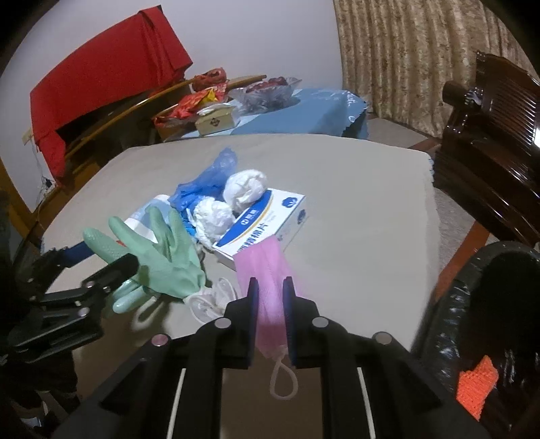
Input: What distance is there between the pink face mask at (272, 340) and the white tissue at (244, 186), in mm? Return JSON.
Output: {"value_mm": 153}
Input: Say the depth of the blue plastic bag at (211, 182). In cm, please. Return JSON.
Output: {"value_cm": 23.6}
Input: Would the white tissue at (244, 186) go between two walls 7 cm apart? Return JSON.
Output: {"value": true}
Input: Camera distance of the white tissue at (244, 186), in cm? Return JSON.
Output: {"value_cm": 21.5}
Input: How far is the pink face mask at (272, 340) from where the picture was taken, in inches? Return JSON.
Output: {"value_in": 4.8}
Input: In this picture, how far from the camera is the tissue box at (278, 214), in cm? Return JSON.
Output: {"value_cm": 21.3}
